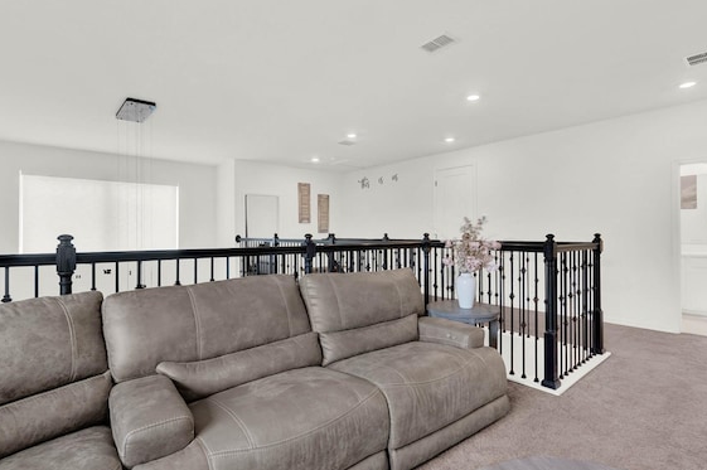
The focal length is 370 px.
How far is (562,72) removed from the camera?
350cm

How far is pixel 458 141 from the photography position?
20.5ft

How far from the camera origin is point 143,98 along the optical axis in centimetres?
425

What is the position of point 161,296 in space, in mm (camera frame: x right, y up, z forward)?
(-967, -312, 1917)

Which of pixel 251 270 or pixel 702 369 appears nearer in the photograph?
pixel 702 369

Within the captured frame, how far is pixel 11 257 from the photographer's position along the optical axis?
1807 millimetres

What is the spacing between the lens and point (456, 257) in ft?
10.3

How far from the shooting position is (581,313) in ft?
13.5

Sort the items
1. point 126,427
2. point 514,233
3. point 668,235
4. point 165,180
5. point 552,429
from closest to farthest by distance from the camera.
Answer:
1. point 126,427
2. point 552,429
3. point 668,235
4. point 514,233
5. point 165,180

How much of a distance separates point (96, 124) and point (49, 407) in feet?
16.1

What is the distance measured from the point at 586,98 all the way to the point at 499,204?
7.39 ft

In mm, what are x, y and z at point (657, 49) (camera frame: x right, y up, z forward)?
(2599, 1584, 3045)

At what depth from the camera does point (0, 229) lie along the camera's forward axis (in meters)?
6.06

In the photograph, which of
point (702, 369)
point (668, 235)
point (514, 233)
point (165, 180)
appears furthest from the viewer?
point (165, 180)

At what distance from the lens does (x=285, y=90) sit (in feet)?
13.3

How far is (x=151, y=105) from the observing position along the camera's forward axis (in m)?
4.44

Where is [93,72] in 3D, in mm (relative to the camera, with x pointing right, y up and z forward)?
(-2429, 1528, 3565)

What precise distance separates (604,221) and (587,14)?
130 inches

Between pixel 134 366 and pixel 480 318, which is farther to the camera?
pixel 480 318

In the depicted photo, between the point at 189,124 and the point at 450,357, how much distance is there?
186 inches

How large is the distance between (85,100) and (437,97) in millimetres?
3992

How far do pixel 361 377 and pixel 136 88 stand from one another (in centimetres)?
381

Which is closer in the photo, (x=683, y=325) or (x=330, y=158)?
(x=683, y=325)
